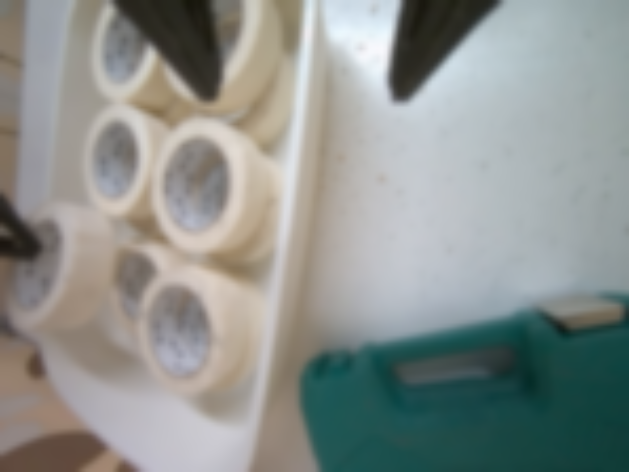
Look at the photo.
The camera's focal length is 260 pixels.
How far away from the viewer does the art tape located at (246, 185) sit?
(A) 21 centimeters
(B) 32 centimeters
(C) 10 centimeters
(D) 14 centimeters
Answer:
(A) 21 centimeters
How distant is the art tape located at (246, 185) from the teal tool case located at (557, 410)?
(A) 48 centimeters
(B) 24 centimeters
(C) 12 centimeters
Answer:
(B) 24 centimeters
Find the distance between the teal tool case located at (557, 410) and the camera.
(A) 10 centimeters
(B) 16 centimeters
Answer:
(B) 16 centimeters
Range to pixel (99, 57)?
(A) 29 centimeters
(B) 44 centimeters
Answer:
(A) 29 centimeters
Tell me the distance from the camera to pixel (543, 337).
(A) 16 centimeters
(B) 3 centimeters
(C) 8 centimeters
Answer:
(A) 16 centimeters
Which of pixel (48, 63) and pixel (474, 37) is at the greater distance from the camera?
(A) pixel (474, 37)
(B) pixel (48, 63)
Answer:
(B) pixel (48, 63)
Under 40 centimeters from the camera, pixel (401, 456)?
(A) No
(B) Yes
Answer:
(B) Yes
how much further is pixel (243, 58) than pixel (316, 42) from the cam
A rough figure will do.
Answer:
3 centimeters
